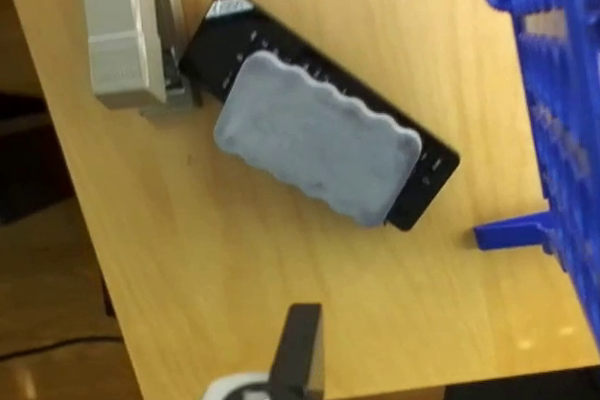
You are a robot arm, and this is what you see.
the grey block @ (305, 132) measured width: 2.2 inches
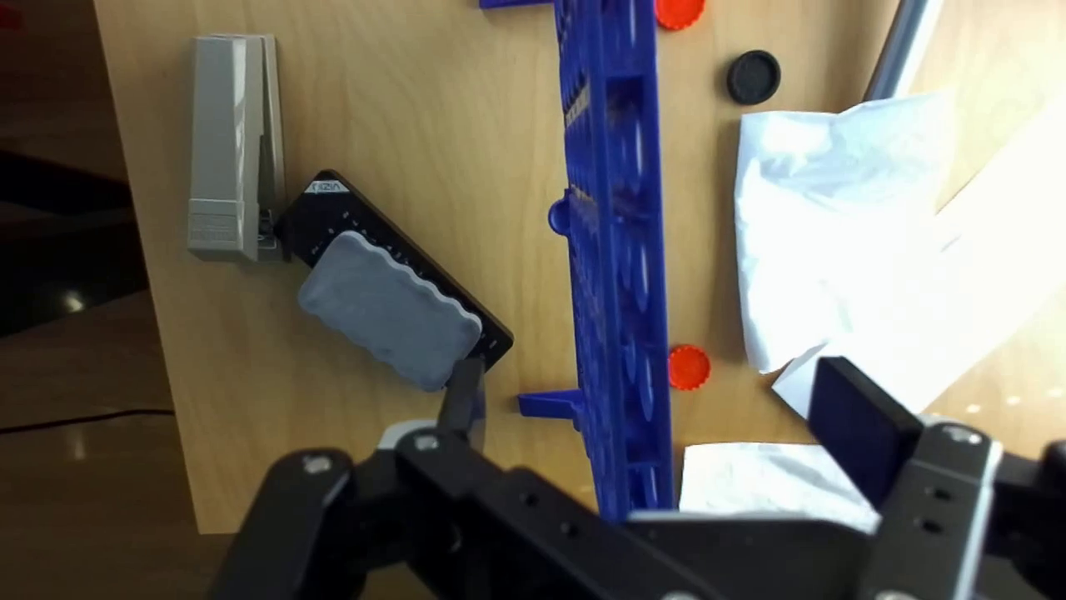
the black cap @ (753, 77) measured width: 1.3 inches
